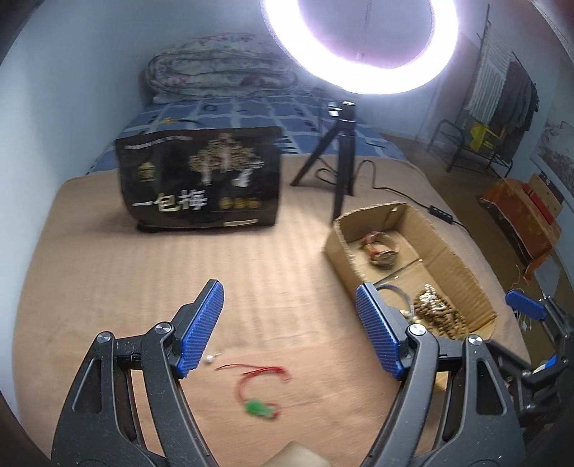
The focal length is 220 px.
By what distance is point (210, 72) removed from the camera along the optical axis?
755 mm

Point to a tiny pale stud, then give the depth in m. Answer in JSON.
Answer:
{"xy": [212, 357], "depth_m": 0.201}

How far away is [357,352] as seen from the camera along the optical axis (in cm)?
22.4

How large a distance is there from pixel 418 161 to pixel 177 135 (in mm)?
1766

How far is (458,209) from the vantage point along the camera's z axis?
1117 mm

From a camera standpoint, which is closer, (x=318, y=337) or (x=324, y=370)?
(x=324, y=370)

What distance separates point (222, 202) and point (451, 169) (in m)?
2.062

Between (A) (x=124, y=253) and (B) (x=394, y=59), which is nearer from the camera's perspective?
(B) (x=394, y=59)

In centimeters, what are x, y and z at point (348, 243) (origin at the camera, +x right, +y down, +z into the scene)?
(9.5, 2.6, 33.4)

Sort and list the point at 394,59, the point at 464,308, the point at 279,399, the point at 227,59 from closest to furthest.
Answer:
the point at 279,399 → the point at 394,59 → the point at 464,308 → the point at 227,59

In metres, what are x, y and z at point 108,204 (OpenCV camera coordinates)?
(-0.347, -0.044, 0.322)

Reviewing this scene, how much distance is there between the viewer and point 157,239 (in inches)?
11.64

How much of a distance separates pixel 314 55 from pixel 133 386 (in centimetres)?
43.4

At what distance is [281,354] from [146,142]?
1.006ft

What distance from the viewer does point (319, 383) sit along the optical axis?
0.196 m

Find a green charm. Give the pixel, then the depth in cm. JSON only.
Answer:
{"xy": [258, 409], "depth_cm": 16.8}

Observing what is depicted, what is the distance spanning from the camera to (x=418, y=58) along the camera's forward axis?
0.191 m

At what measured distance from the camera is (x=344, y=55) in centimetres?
20.9

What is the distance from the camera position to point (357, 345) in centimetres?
23.1
